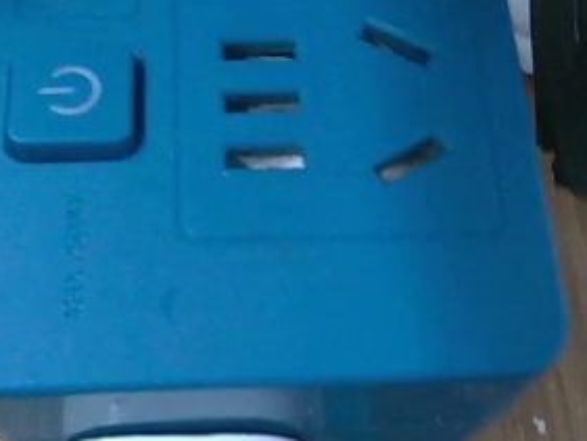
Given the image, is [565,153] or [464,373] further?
[565,153]

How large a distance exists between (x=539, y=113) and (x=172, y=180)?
52mm

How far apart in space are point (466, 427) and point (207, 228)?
0.035 meters

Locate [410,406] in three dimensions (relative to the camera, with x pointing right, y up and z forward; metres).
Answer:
(0.011, -0.018, 0.078)

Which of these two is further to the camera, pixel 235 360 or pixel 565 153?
pixel 565 153

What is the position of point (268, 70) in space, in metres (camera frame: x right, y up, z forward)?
(-0.003, 0.015, 0.086)

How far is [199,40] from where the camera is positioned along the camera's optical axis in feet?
0.285

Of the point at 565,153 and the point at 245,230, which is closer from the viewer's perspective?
the point at 245,230

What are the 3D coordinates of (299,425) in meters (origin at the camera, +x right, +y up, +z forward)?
(0.001, -0.020, 0.080)

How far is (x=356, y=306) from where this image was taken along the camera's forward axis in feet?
0.244

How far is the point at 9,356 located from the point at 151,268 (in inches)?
0.58

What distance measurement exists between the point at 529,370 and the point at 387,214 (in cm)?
1.9

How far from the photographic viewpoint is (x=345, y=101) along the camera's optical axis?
0.084 meters

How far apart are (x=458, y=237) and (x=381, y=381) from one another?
0.016m

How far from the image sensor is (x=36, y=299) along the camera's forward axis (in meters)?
0.073

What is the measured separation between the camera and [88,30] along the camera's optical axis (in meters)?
0.087

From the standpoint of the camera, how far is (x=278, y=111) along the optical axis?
84 millimetres

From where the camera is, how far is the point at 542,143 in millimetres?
107

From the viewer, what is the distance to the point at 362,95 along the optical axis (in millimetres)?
85

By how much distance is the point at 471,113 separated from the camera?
0.084 meters
